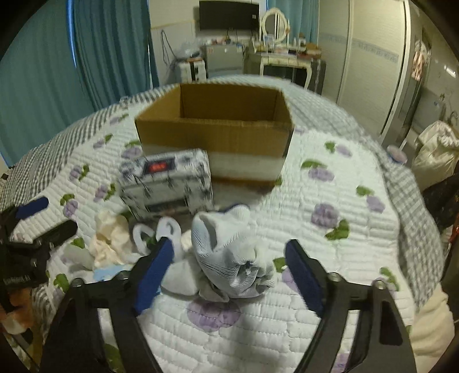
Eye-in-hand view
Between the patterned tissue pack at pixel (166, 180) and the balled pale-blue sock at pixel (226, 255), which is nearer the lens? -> The balled pale-blue sock.
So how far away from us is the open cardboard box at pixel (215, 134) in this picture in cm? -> 20.9 centimeters.
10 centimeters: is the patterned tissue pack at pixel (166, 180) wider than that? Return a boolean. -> False
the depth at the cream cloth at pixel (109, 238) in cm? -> 18.5 centimeters.
